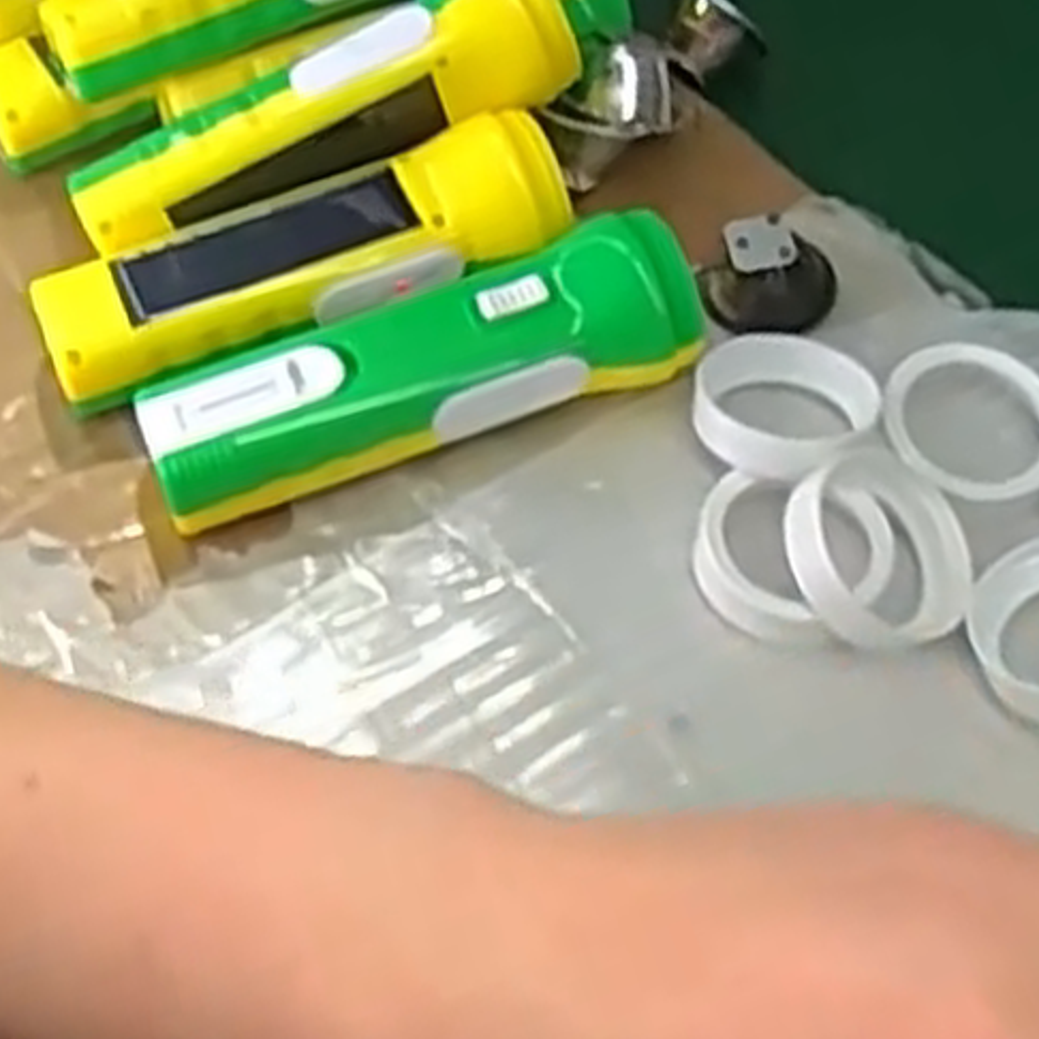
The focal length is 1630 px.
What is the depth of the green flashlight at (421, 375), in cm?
47.9
